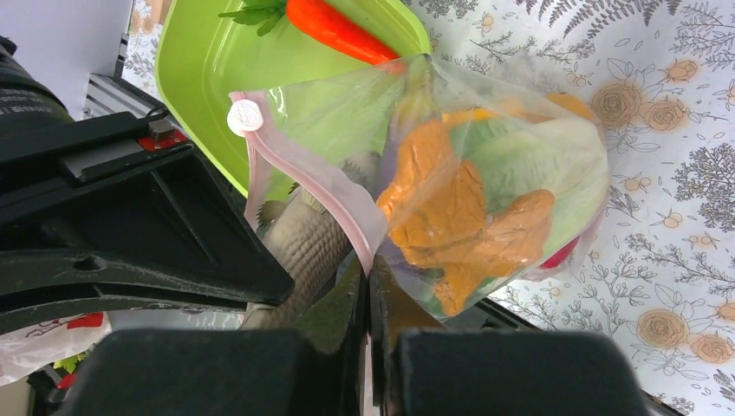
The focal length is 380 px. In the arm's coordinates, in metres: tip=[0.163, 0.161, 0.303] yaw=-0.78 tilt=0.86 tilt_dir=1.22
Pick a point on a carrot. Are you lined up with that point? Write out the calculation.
Carrot: at (317, 19)
Spot straight below the gripper: (407, 240)
Error right in the picture ≈ -0.197 m
Error up in the picture ≈ 0.212 m
Picture right, in the arm's axes = (cos(yaw), sin(yaw)) = (cos(-0.78), sin(-0.78)) = (0.711, -0.703)
Picture up, in the arm's axes = (-sin(yaw), cos(yaw)) = (0.703, 0.711)
Move = error right × picture right + error up × picture up = -0.197 × (0.711, -0.703) + 0.212 × (0.703, 0.711) = (0.009, 0.289) m
New position = tip + move = (0.163, 0.161) + (0.009, 0.289) = (0.172, 0.450) m
Distance to move = √(0.009² + 0.289²) = 0.289 m
Lined up (within 0.02 m)? 0.289 ≥ 0.02, so no
